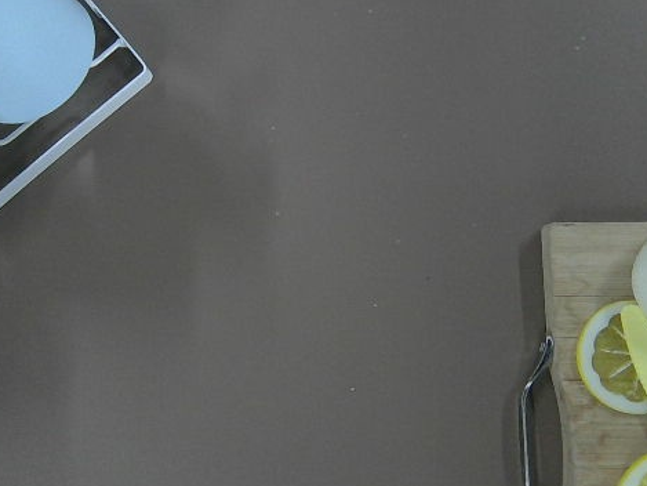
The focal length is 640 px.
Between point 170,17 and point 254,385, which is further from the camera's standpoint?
point 170,17

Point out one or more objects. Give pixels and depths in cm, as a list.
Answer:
- cup rack (80, 142): 38.5 cm

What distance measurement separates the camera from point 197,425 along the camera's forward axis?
365mm

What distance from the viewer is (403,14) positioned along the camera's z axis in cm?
38.9

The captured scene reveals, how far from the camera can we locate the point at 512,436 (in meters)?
0.36

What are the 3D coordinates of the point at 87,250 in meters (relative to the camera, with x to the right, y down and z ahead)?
(-0.141, 0.005, 0.377)

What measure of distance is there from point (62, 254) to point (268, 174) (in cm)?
13.2

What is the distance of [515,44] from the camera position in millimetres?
385

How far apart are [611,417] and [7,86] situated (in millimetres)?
338

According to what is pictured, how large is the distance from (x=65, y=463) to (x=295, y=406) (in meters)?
0.14

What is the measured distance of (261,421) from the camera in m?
0.36

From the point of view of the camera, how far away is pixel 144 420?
1.200ft

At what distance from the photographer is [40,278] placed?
37.6 cm

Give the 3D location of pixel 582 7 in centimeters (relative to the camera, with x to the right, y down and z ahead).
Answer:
(15.5, -14.1, 38.7)

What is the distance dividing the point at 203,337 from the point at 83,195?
0.11m

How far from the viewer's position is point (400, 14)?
1.276 feet

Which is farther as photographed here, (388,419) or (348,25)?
(348,25)
